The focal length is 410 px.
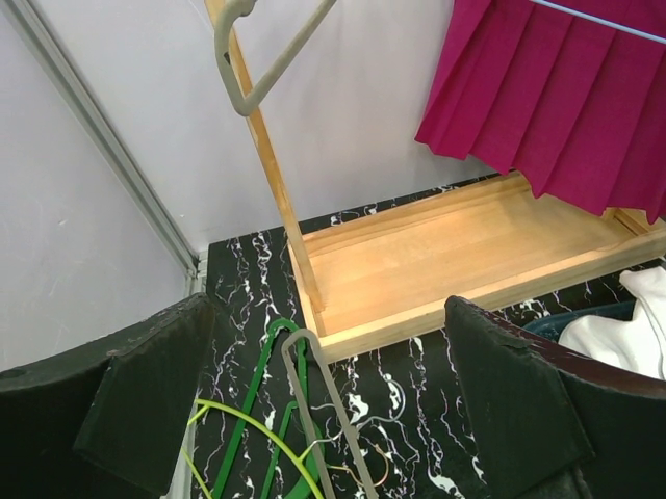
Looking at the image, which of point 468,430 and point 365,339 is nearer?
point 468,430

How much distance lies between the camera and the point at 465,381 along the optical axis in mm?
129

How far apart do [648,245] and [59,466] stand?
2.440ft

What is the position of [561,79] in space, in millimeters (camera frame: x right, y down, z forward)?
(300, -230, 530)

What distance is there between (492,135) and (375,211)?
10.49 inches

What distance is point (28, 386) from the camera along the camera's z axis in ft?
0.206

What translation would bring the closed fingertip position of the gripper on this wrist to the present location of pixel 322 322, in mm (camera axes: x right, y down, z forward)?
(-18, 93, 505)

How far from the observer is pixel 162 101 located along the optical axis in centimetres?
62.6

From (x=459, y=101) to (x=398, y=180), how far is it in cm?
21.5

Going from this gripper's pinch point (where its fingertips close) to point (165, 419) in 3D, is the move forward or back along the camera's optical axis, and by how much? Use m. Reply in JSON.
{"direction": "back", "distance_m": 0.040}

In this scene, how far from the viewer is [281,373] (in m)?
0.616

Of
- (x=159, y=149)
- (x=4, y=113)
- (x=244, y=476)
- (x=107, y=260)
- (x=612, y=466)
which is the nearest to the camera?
(x=612, y=466)

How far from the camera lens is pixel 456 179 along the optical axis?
0.837 m

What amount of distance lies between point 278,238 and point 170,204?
0.706 feet

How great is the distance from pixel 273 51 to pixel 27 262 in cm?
42.6

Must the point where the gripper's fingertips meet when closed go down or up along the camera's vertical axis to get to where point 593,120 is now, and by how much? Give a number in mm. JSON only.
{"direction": "up", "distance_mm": 195}

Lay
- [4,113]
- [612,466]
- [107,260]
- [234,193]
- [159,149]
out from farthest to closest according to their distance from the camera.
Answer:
[234,193] → [159,149] → [107,260] → [4,113] → [612,466]

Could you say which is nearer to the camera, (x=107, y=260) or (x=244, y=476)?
(x=244, y=476)

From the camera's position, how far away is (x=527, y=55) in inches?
21.42

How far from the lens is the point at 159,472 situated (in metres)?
0.106

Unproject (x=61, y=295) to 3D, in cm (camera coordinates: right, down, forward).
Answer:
(-32.2, 5.0, 47.5)

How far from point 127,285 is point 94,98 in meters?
0.287

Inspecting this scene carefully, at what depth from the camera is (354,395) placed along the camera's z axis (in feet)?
1.872

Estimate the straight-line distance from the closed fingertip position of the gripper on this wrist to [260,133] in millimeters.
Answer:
330

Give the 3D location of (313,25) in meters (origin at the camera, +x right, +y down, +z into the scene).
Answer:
(-0.021, -0.226, 0.399)

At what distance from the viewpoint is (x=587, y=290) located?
2.015 feet

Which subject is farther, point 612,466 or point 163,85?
point 163,85
